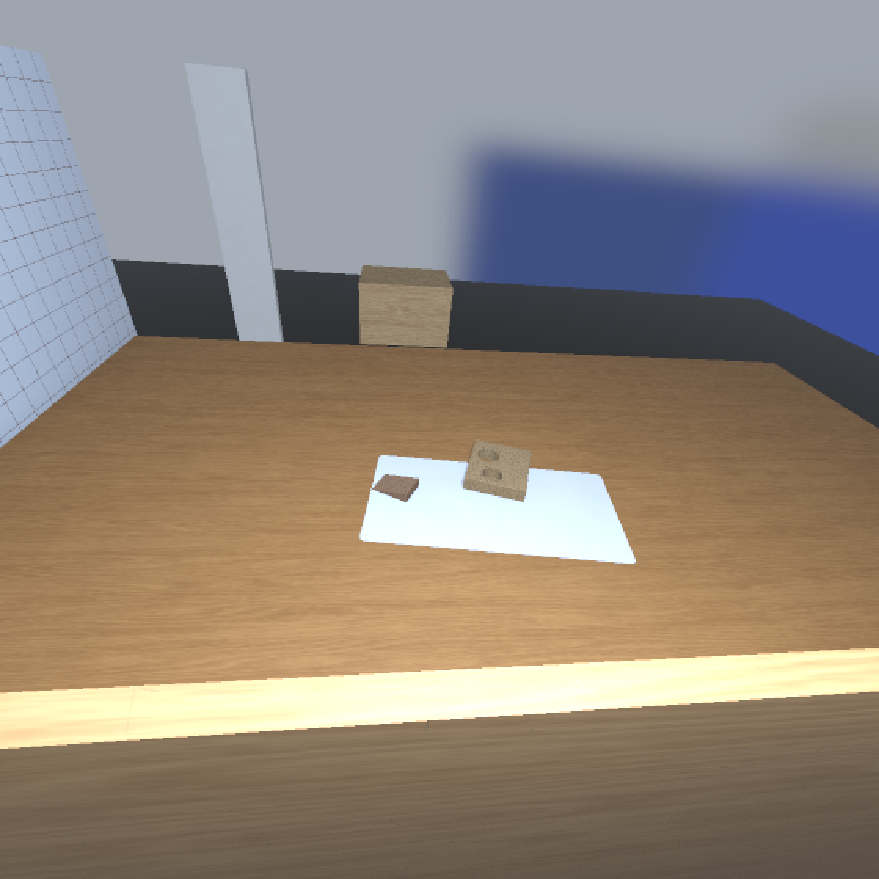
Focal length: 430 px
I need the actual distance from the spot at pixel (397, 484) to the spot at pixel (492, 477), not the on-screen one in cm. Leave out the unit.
17.4
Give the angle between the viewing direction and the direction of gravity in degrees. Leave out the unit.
54
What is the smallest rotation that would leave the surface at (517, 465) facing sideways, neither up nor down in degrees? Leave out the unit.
90
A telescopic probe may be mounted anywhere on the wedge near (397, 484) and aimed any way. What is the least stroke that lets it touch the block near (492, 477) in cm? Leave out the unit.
7.9
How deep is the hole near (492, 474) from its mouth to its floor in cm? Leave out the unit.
1.9
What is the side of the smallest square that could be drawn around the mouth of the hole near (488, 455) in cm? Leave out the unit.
4.1
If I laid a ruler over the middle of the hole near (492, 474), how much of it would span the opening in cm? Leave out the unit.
3.6
